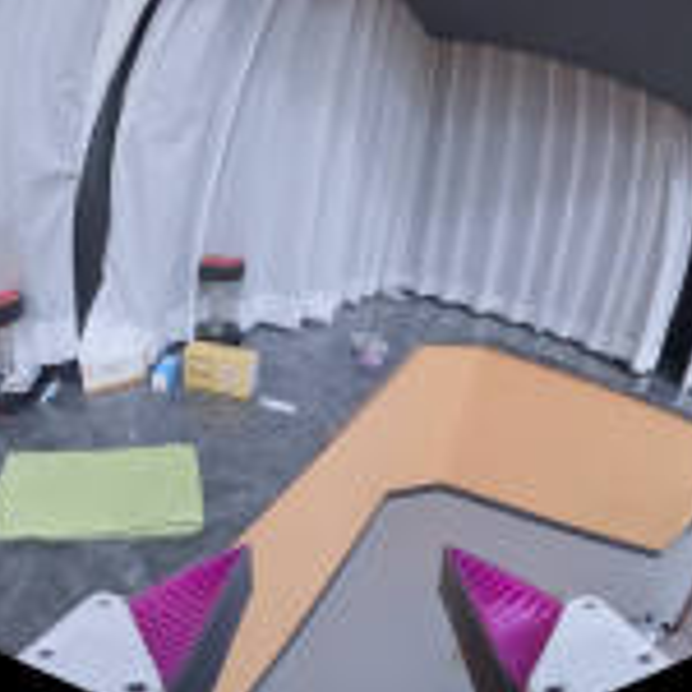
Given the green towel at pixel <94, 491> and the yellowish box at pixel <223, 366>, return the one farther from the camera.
the yellowish box
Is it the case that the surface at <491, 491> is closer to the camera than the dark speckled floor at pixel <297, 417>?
no
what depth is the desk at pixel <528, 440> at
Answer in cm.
178.8cm
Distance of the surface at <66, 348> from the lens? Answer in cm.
82.2cm
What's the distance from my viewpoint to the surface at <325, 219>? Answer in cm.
132.6cm
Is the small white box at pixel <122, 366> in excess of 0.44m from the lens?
yes
